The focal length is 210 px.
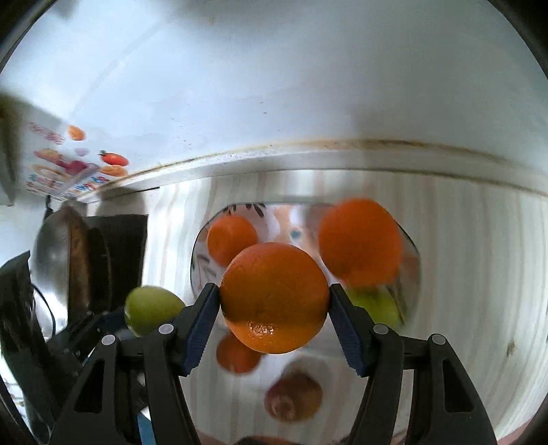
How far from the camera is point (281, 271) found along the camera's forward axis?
99 millimetres

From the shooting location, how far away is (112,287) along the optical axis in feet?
1.036

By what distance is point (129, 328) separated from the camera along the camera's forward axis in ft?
0.474

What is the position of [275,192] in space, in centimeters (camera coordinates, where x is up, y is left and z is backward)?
(5.3, -0.5, -27.5)

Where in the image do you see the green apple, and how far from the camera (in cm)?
[151,310], 14.2 cm

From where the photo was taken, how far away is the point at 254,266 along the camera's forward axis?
0.104 meters

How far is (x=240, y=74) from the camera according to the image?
5.11 inches

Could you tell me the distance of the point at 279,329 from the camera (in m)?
0.094

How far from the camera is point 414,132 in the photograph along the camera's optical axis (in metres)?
0.162

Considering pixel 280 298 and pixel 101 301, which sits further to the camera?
pixel 101 301

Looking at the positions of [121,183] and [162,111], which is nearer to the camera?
[162,111]

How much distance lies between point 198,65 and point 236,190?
193 mm

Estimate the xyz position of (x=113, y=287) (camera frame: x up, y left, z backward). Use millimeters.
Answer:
(-108, 313, -322)

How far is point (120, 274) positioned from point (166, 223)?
179 mm

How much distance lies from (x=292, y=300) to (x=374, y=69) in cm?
16.2

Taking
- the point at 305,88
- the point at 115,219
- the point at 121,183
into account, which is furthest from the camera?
the point at 115,219

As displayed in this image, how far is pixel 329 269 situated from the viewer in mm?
182

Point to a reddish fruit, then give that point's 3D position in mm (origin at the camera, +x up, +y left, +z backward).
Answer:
[293, 397], at (-173, -22, -173)

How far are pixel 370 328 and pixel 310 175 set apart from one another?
21.9cm
